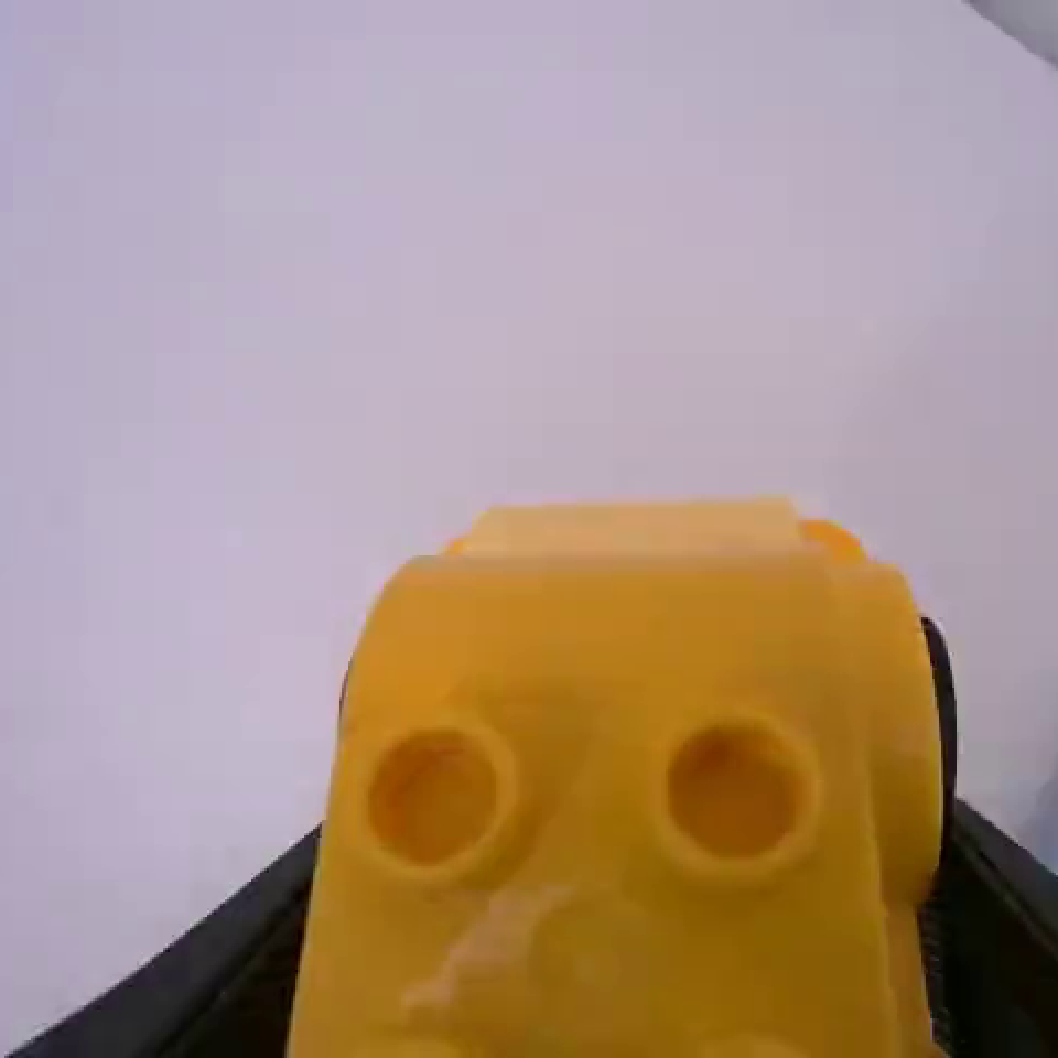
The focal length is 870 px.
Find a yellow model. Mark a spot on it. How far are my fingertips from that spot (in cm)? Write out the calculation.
Where the fingertips would meet: pixel (657, 856), depth ~ 9.5 cm
Yellow model: pixel (635, 821), depth ~ 6.1 cm
Ahead = object depth - fingertip depth = 6.1 - 9.5 = -3.4 cm
Right of the fingertips ~ -0.2 cm
Down from the fingertips ~ -1.5 cm
Total distance = sqrt(ahead**2 + right**2 + down**2) = sqrt((-3.4)**2 + (-0.2)**2 + (-1.5)**2) = 3.7 cm
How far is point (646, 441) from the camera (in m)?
0.259
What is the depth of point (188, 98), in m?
0.259
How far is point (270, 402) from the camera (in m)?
0.244
